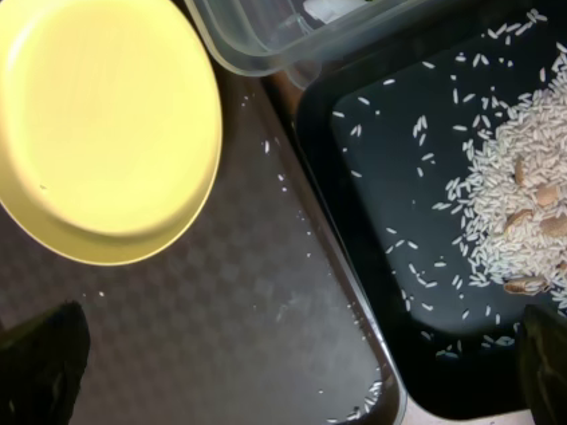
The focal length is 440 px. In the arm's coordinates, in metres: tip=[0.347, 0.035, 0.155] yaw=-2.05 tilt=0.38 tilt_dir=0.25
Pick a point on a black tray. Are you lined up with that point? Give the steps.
Black tray: pixel (465, 389)
Where the gripper would land: (370, 202)
Gap right in the image ≈ 0.058 m
Gap up in the image ≈ -0.104 m
Image right, in the arm's axes = (cos(yaw), sin(yaw)) = (cos(-2.05), sin(-2.05)) = (-0.461, -0.887)
Image up, in the arm's axes = (-sin(yaw), cos(yaw)) = (0.887, -0.461)
Move = gap right × image right + gap up × image up = 0.058 × (-0.461, -0.887) + (-0.104) × (0.887, -0.461) = (-0.119, -0.004) m
Goal = tip + move = (0.347, 0.035) + (-0.119, -0.004) = (0.228, 0.031) m
Distance to move = √((-0.119)² + (-0.004)²) = 0.119 m
Lined up (within 0.02 m)? 0.119 ≥ 0.02, so no
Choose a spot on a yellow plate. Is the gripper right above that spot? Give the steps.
Yellow plate: pixel (95, 124)
Where the gripper would land: (370, 202)
Gap right in the image ≈ -0.181 m
Gap up in the image ≈ 0.043 m
Image right, in the arm's axes = (cos(yaw), sin(yaw)) = (cos(-2.05), sin(-2.05)) = (-0.461, -0.887)
Image up, in the arm's axes = (-sin(yaw), cos(yaw)) = (0.887, -0.461)
Move = gap right × image right + gap up × image up = -0.181 × (-0.461, -0.887) + 0.043 × (0.887, -0.461) = (0.122, 0.141) m
Goal = tip + move = (0.347, 0.035) + (0.122, 0.141) = (0.469, 0.176) m
Distance to move = √(0.122² + 0.141²) = 0.186 m
Lined up (within 0.02 m)? 0.186 ≥ 0.02, so no
